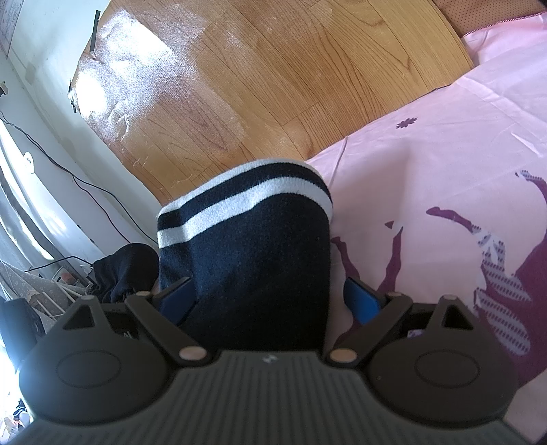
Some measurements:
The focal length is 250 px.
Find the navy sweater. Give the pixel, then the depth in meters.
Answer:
(x=253, y=260), 0.163 metres
